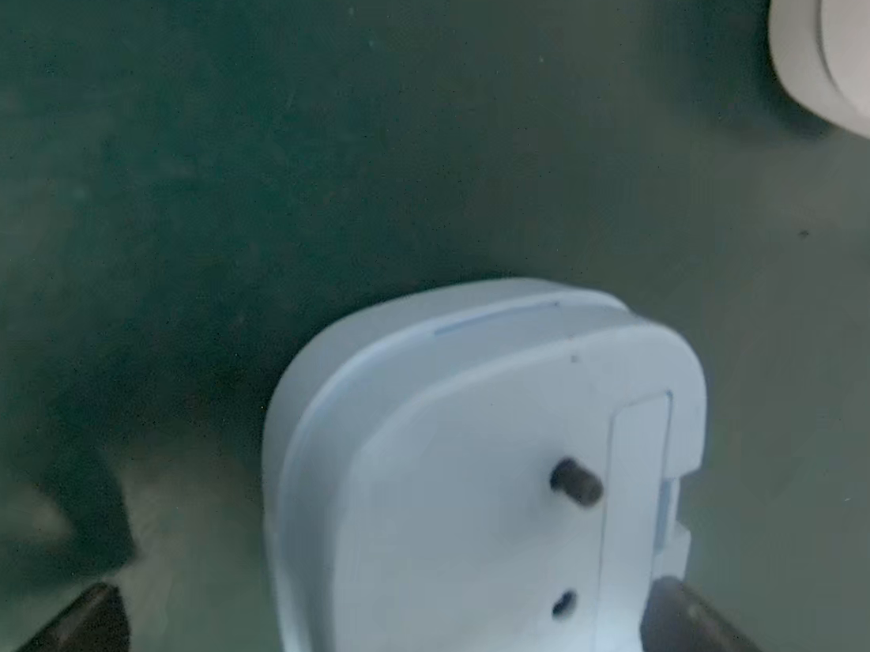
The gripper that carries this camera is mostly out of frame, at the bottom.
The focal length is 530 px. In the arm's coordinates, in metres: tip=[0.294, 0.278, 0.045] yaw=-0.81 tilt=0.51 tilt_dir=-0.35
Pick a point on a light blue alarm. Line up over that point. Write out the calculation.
Light blue alarm: pixel (464, 508)
Going straight down, the gripper lands at: (375, 618)
Offset right in the image: about 0.014 m
Offset up in the image: about 0.020 m
Image right, in the arm's axes = (cos(yaw), sin(yaw)) = (cos(-0.81), sin(-0.81)) = (0.689, -0.724)
Image up, in the arm's axes = (-sin(yaw), cos(yaw)) = (0.724, 0.689)
Move = offset right * image right + offset up * image up = 0.014 * (0.689, -0.724) + 0.020 * (0.724, 0.689) = (0.024, 0.004) m
New position = tip + move = (0.294, 0.278) + (0.024, 0.004) = (0.318, 0.282) m
Distance to move = sqrt(0.024^2 + 0.004^2) = 0.024 m
Lined up to begin with (within 0.02 m)? 0.024 >= 0.02, so no
